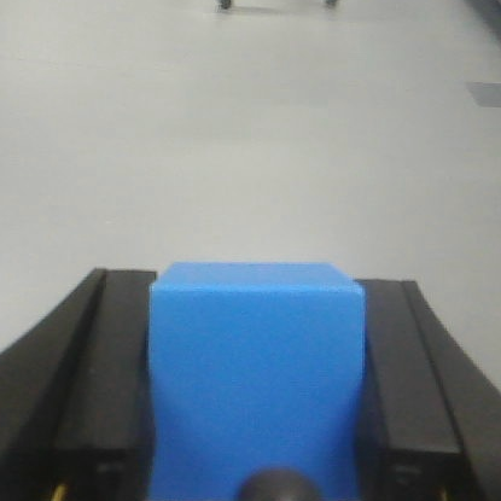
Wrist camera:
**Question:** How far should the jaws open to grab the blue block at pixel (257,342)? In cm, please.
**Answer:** Maybe 4cm.

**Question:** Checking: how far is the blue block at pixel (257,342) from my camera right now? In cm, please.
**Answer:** The depth is 10cm.

